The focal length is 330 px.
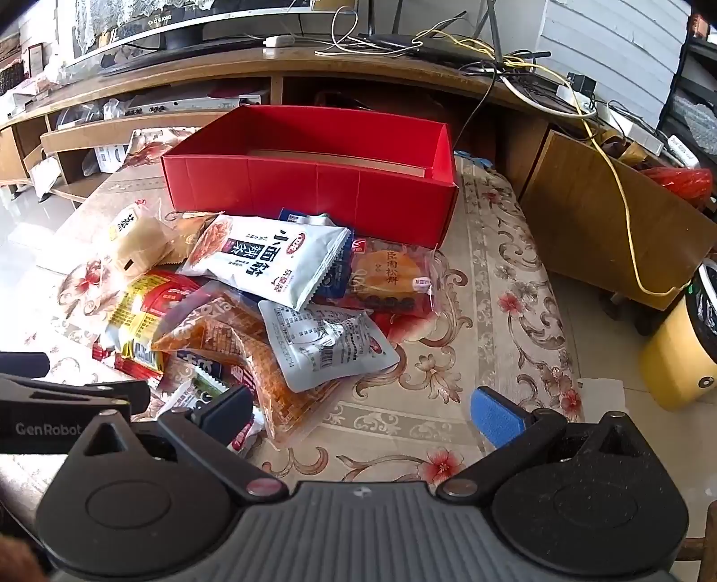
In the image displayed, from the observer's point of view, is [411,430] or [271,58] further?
[271,58]

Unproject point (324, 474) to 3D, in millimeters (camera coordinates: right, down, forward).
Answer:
(-22, 96, 180)

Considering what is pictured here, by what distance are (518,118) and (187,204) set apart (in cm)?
54.7

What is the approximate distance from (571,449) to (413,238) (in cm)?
24.3

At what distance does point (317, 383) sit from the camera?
19.2 cm

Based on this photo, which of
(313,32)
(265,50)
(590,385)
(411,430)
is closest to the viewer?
(411,430)

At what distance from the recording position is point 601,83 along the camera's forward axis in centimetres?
49.8

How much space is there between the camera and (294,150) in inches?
16.49

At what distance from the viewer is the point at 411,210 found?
27.2 centimetres

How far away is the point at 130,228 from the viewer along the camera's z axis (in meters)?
0.226

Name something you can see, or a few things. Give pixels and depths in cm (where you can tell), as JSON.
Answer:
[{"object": "wooden TV stand", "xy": [277, 67], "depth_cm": 35.9}, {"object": "yellow bin", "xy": [681, 358]}, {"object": "pork floss cake", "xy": [390, 277], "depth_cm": 24.7}, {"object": "grey-white pouch", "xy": [322, 344], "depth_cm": 20.2}, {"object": "white spicy-strip bag", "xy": [268, 255], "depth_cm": 22.8}, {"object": "table", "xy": [493, 313], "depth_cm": 26.6}]

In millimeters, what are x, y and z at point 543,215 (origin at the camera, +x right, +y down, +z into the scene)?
(283, -150, 452)

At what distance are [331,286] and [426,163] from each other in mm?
269

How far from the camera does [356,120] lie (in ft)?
1.245

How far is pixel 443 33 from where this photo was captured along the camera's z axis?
1.563ft

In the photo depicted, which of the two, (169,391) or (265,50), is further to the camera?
(265,50)

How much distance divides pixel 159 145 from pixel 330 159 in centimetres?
30.5

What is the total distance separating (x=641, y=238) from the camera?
1.331ft
